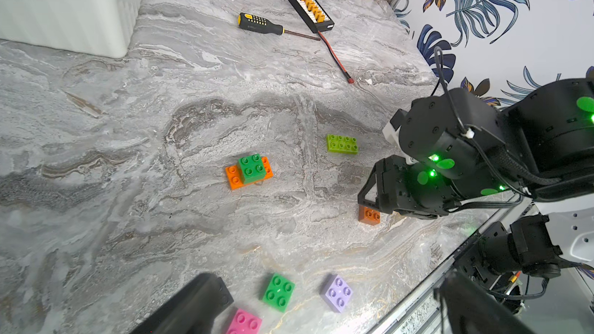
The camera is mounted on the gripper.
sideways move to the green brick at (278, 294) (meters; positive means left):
0.068
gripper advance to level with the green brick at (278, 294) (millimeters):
133
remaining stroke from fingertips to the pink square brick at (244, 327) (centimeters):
9.9
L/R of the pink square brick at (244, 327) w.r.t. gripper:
left
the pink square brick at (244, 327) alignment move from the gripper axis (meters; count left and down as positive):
0.100, 0.207
